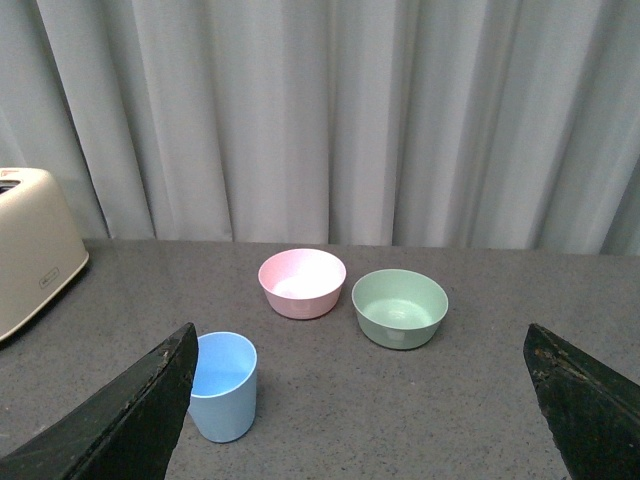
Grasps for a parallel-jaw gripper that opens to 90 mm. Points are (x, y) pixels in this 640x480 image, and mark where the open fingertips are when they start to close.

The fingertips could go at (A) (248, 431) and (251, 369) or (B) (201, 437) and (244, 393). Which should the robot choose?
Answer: A

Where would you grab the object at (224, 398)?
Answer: [[178, 402], [261, 425]]

